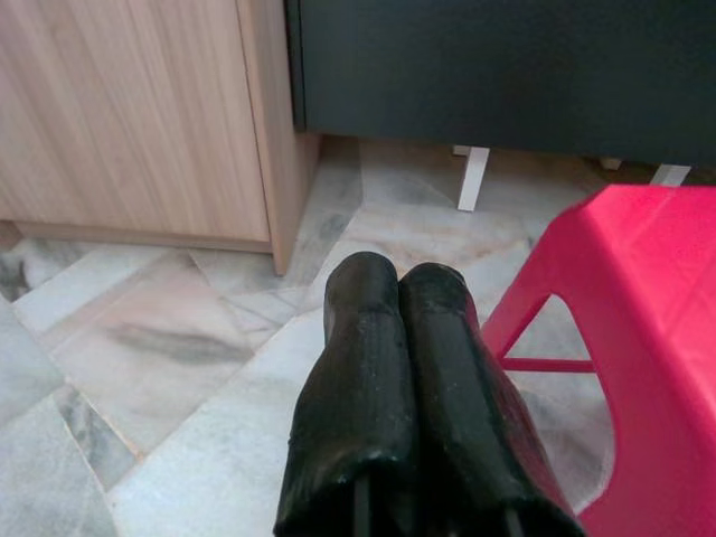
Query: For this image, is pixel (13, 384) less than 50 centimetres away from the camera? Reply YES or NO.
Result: NO
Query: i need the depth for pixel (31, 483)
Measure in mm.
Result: 609 millimetres.
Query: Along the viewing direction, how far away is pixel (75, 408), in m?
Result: Close to 0.683 metres.
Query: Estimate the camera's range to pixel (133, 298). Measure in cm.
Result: Pixel (133, 298) sits about 83.1 centimetres away.
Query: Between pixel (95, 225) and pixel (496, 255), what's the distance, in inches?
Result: Roughly 30.6 inches.
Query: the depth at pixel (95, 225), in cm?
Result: Looks like 83.0 centimetres.
